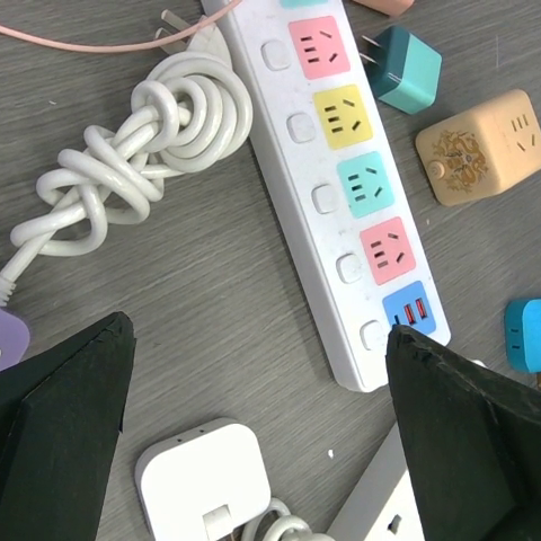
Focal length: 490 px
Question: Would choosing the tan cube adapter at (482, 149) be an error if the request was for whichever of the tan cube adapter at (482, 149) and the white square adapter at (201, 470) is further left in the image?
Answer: yes

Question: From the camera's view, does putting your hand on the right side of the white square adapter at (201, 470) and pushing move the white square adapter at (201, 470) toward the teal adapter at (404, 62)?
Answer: no

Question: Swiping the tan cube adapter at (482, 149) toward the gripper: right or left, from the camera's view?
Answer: left

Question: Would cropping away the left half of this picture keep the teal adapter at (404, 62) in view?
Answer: yes

